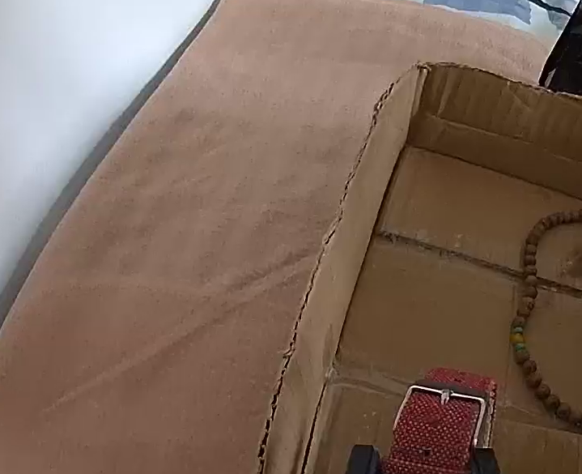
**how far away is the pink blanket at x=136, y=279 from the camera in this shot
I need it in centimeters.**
Approximately 24.3 centimetres.

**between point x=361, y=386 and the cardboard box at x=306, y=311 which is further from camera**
Point x=361, y=386.

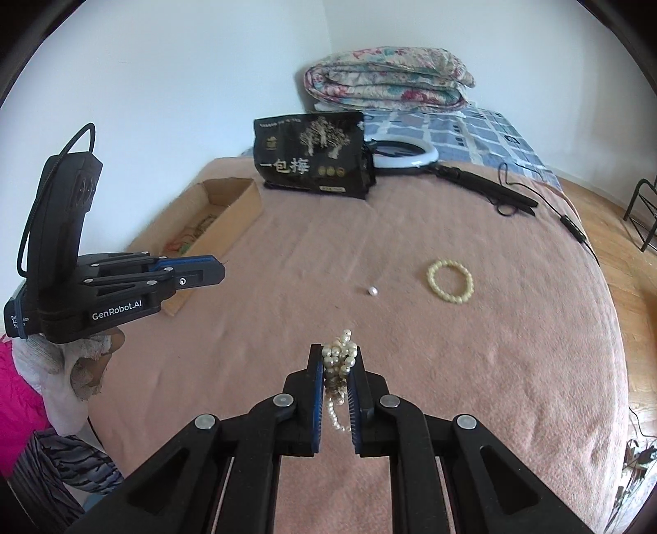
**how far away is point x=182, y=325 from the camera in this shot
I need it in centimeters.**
Approximately 29.6 centimetres.

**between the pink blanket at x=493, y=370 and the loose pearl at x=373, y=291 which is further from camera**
The loose pearl.

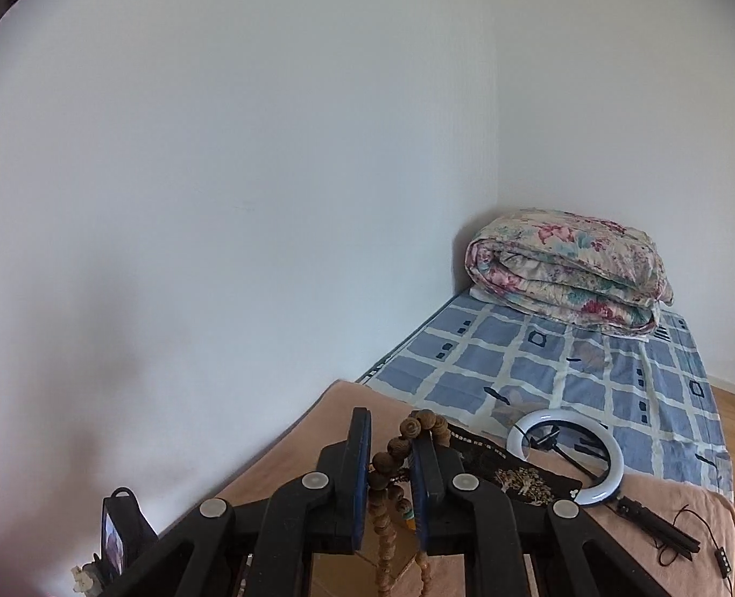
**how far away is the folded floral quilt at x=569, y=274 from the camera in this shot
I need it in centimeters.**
Approximately 93.3 centimetres.

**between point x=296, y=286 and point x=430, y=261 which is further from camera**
Point x=430, y=261.

